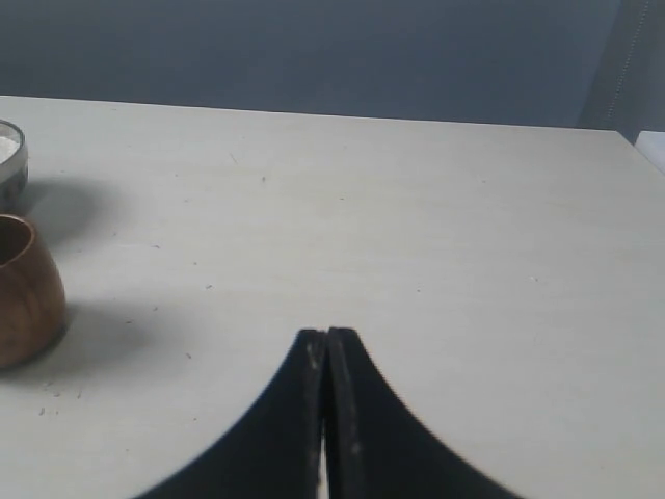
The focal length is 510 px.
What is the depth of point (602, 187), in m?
0.550
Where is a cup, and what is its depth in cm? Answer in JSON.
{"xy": [31, 285], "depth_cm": 30.1}
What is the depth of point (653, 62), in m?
0.879
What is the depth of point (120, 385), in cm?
31.6
